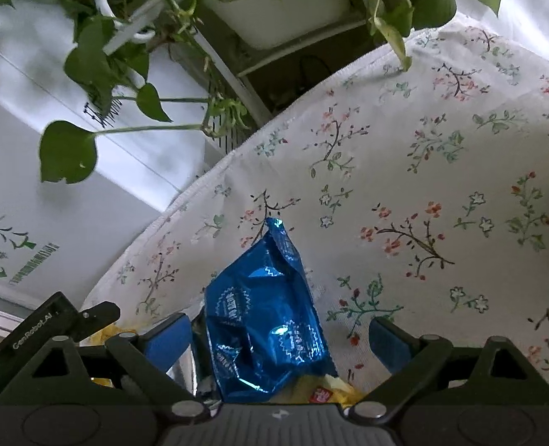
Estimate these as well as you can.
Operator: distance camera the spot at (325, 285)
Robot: 0.178 meters
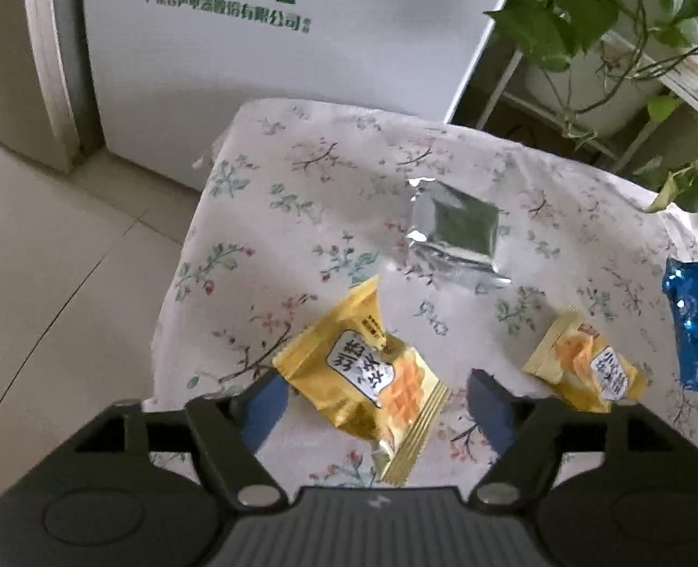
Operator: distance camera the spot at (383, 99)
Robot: 0.351 meters
